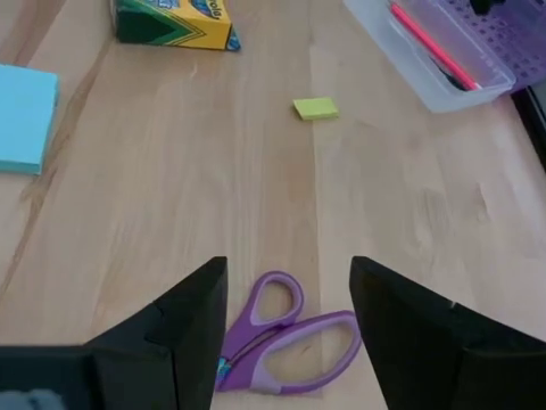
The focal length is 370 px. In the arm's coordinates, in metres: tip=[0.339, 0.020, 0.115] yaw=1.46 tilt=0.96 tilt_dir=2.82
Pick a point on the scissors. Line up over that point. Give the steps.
Scissors: at (242, 374)
Where the gripper would land: (206, 353)
Error right in the image ≈ 0.021 m
Error up in the image ≈ -0.011 m
Image right, in the arm's axes = (cos(yaw), sin(yaw)) = (cos(1.46), sin(1.46)) = (0.111, 0.994)
Image up, in the arm's axes = (-sin(yaw), cos(yaw)) = (-0.994, 0.111)
Move = error right · image right + error up · image up = 0.021 · (0.111, 0.994) + (-0.011) · (-0.994, 0.111) = (0.013, 0.020) m
Target = tip + move = (0.339, 0.020) + (0.013, 0.020) = (0.352, 0.040) m
Distance to move = √(0.013² + 0.020²) = 0.024 m
Lined up to begin with (within 0.02 m)? 0.024 ≥ 0.02, so no
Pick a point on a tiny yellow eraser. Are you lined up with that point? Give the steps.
Tiny yellow eraser: at (315, 108)
Where the gripper would land: (206, 353)
Error right in the image ≈ 0.085 m
Error up in the image ≈ 0.221 m
Image right, in the arm's axes = (cos(yaw), sin(yaw)) = (cos(1.46), sin(1.46)) = (0.111, 0.994)
Image up, in the arm's axes = (-sin(yaw), cos(yaw)) = (-0.994, 0.111)
Move = error right · image right + error up · image up = 0.085 · (0.111, 0.994) + 0.221 · (-0.994, 0.111) = (-0.210, 0.109) m
Target = tip + move = (0.339, 0.020) + (-0.210, 0.109) = (0.129, 0.129) m
Distance to move = √((-0.210)² + 0.109²) = 0.237 m
Lined up (within 0.02 m)? 0.237 ≥ 0.02, so no
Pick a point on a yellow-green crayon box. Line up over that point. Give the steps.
Yellow-green crayon box: at (184, 23)
Where the gripper would land: (206, 353)
Error right in the image ≈ -0.045 m
Error up in the image ≈ 0.261 m
Image right, in the arm's axes = (cos(yaw), sin(yaw)) = (cos(1.46), sin(1.46)) = (0.111, 0.994)
Image up, in the arm's axes = (-sin(yaw), cos(yaw)) = (-0.994, 0.111)
Move = error right · image right + error up · image up = -0.045 · (0.111, 0.994) + 0.261 · (-0.994, 0.111) = (-0.264, -0.016) m
Target = tip + move = (0.339, 0.020) + (-0.264, -0.016) = (0.075, 0.004) m
Distance to move = √((-0.264)² + (-0.016)²) = 0.264 m
Lined up to begin with (within 0.02 m)? 0.264 ≥ 0.02, so no
